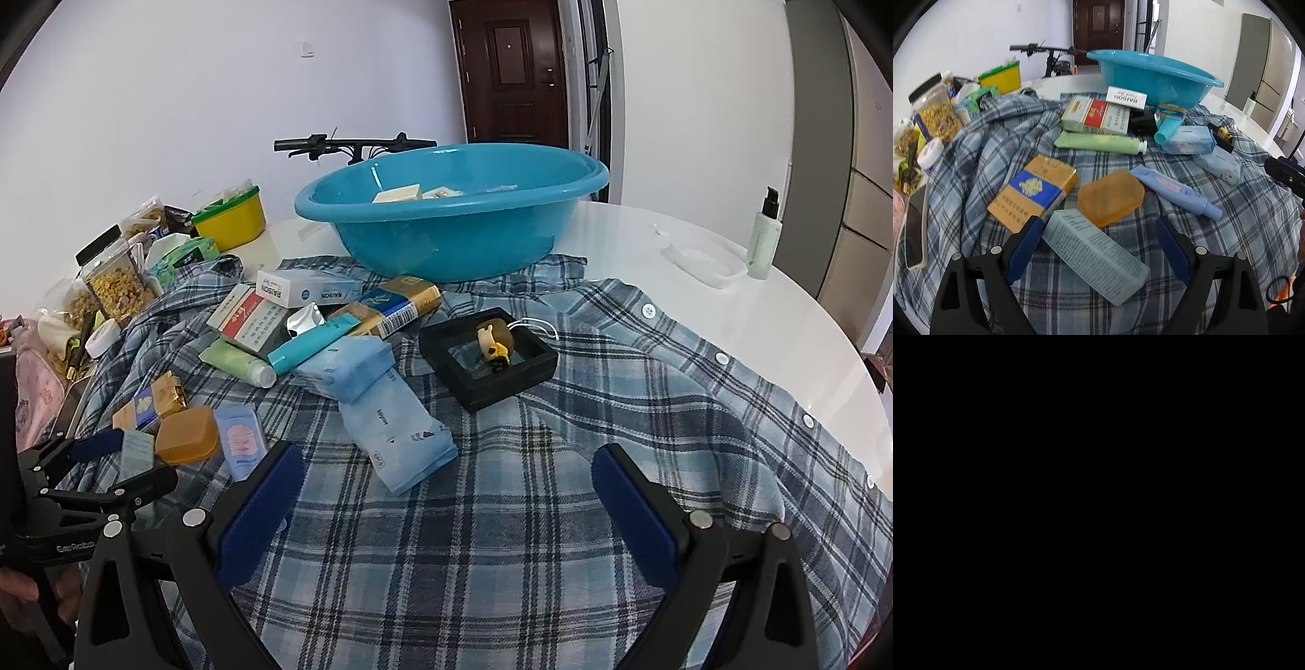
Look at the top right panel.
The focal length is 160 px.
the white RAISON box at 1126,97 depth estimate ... 0.20 m
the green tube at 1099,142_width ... 0.02 m
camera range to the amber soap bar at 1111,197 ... 0.14 m
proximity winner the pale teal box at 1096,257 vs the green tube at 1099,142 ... the pale teal box
